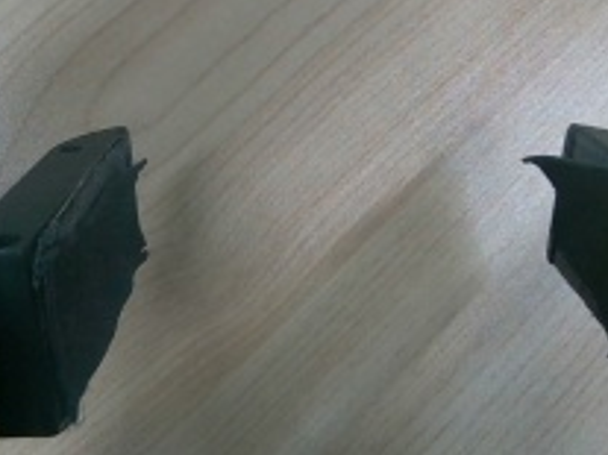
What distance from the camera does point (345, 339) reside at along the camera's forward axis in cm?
12.1

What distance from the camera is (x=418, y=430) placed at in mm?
122

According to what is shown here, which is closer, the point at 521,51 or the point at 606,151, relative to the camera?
the point at 606,151

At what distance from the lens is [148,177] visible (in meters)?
0.12

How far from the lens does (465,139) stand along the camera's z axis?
0.12 m

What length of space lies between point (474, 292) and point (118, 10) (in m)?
0.09

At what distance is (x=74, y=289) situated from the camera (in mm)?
78

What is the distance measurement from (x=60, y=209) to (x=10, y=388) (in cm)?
2.1

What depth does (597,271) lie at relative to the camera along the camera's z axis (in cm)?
8.8

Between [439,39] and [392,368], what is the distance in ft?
0.21

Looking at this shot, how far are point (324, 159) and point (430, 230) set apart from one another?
24 mm

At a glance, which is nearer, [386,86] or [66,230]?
[66,230]

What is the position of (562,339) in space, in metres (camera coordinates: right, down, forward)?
(0.050, 0.022, 0.126)

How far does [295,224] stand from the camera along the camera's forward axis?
0.392ft

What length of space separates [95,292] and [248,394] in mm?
44

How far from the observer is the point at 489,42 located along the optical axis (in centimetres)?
12.4

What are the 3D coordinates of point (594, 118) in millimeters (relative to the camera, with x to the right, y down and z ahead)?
(58, -22, 126)

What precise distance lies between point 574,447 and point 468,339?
30 millimetres

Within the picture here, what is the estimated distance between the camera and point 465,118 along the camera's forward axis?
4.86 inches

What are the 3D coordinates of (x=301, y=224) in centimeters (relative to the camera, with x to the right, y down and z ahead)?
(-0.1, -0.1, 12.0)

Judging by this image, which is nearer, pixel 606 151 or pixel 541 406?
pixel 606 151
